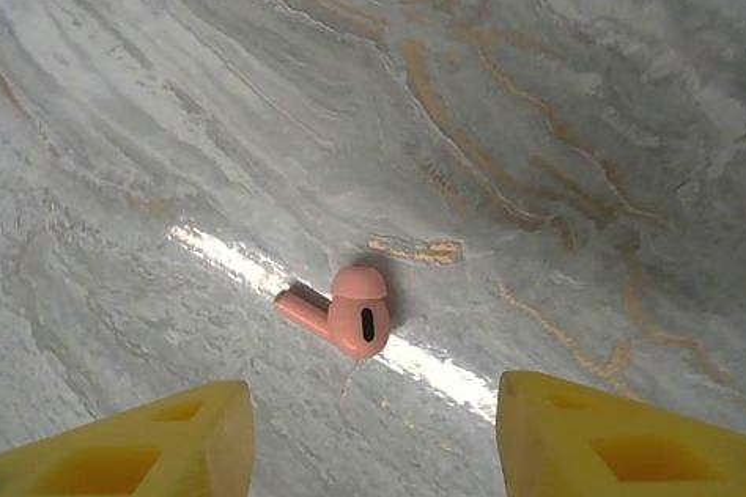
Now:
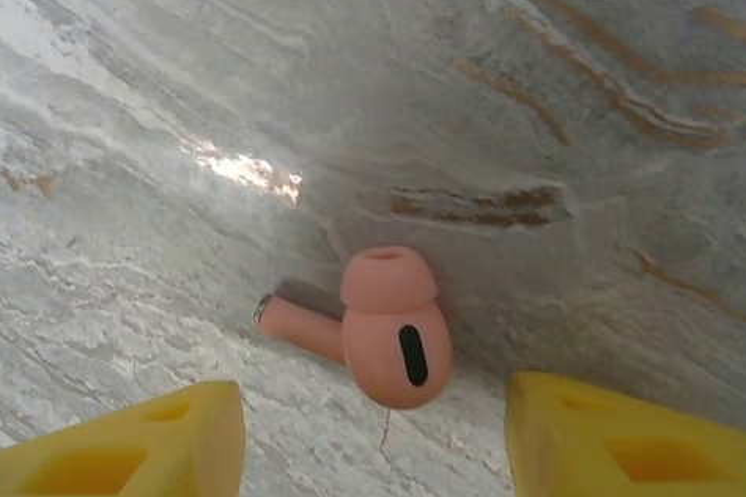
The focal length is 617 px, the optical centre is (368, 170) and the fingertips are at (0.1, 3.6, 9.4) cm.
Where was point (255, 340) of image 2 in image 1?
[269, 323]
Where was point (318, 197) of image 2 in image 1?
[325, 233]
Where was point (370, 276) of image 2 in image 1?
[350, 279]
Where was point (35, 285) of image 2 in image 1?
[126, 273]
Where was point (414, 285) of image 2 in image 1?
[374, 289]
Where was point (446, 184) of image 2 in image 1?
[400, 234]
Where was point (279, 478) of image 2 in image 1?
[264, 427]
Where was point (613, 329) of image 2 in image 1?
[483, 330]
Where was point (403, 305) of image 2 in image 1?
[366, 298]
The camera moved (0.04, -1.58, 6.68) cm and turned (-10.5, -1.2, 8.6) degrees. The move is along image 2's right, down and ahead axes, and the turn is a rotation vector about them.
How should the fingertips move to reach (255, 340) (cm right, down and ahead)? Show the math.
Match in image 1: (269, 323)
Lens distortion: small
Corrected for the turn = (269, 323) rotated by (10.5, 1.2, -8.6) degrees = (300, 219)
Shift in y = 219 - 340 = -121 px
Pixels from centre = 219 - 170 = 49 px
Depth = (focal length × move down - pixels from centre × move ahead) / shift = (617 × (-1.58) - 49 × 6.68) / (-121) = (-974.86 - 327.32) / (-121) = -1302.18 / (-121) = 10.8 cm
Right of the camera = (x - centre x) × depth / focal length = (255 - 368) × 10.8 / 617 = -2.0 cm
Down from the camera = (y - centre y) × depth / focal length = (340 - 170) × 10.8 / 617 = 3.0 cm
From the fingertips = (right, down, depth) - fingertips = (-2.0, 3.0, 10.8) - (0.1, 3.6, 9.4) = (-2.1, -0.6, 1.4) cm
Is that point where the fingertips would close? maybe
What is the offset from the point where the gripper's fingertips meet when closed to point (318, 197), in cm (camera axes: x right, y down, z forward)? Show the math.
Match in image 1: (325, 233)
Lens distortion: small
Corrected for the turn = (325, 233) rotated by (10.5, 1.2, -8.6) degrees = (339, 125)
Shift in y = 125 - 197 = -72 px
Pixels from centre = 125 - 170 = -45 px
Depth = (focal length × move down - pixels from centre × move ahead) / shift = (617 × (-1.58) - (-45) × 6.68) / (-72) = (-974.86 - (-300.6)) / (-72) = -674.26 / (-72) = 9.4 cm
Right of the camera = (x - centre x) × depth / focal length = (318 - 368) × 9.4 / 617 = -0.8 cm
Down from the camera = (y - centre y) × depth / focal length = (197 - 170) × 9.4 / 617 = 0.4 cm
From the fingertips = (right, down, depth) - fingertips = (-0.8, 0.4, 9.4) - (0.1, 3.6, 9.4) = (-0.9, -3.2, 0.0) cm
Is that point where the fingertips would close? no
